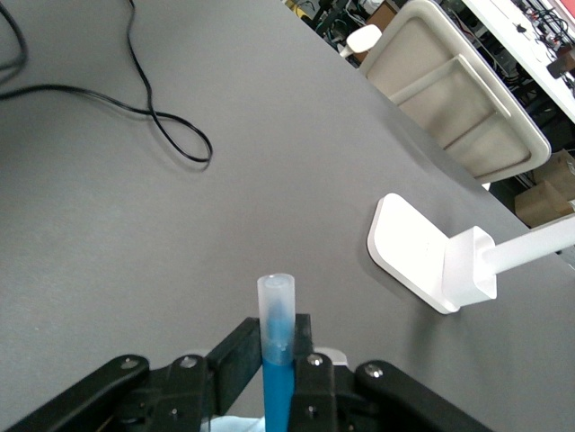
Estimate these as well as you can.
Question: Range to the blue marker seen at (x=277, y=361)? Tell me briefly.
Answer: Estimated at 14.4 cm.

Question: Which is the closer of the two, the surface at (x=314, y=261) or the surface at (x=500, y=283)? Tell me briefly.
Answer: The surface at (x=314, y=261) is in front.

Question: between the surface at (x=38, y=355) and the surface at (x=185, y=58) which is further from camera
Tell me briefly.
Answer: The surface at (x=185, y=58), I'd say.

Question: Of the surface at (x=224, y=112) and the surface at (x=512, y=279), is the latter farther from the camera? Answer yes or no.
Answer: yes

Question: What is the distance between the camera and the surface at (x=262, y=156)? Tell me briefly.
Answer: The depth is 41.6 cm.

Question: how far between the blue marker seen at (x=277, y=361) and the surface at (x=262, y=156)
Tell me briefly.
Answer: The distance is about 30.4 cm.

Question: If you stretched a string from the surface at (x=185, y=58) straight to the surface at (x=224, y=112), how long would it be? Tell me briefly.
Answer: About 8.2 cm.

